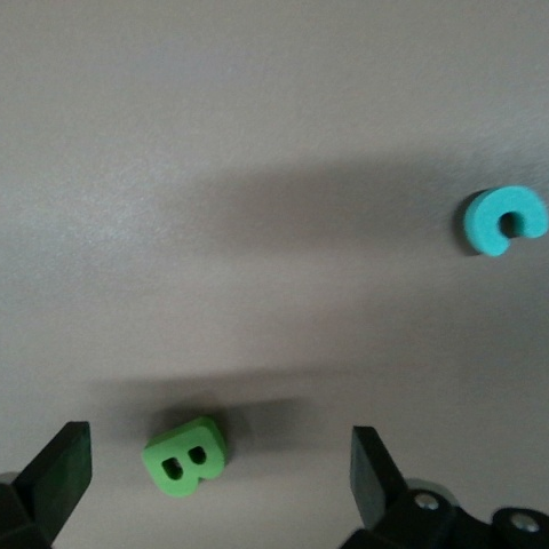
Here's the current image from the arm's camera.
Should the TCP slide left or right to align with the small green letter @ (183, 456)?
Left.

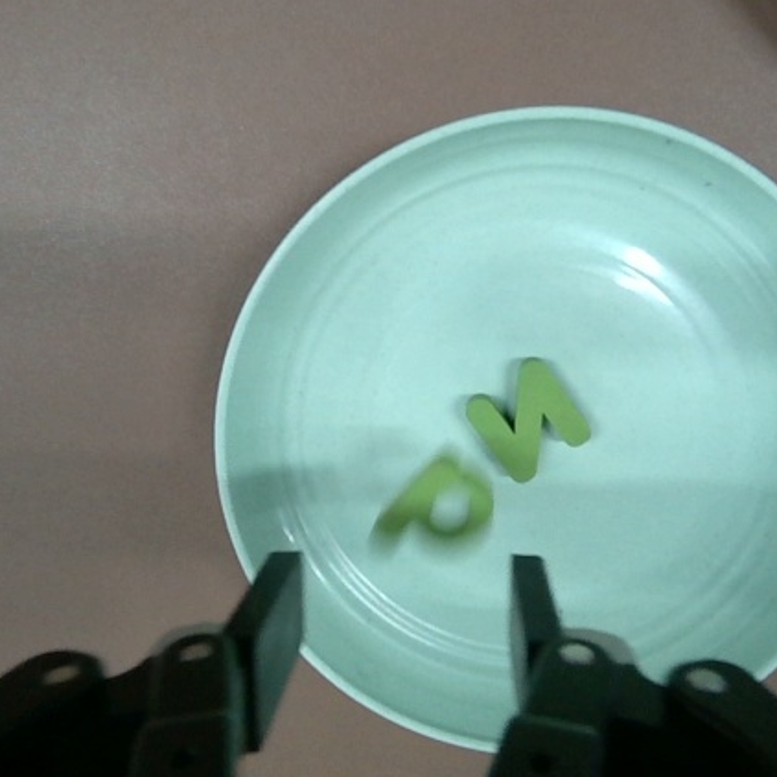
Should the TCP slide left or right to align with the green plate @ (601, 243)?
Right.

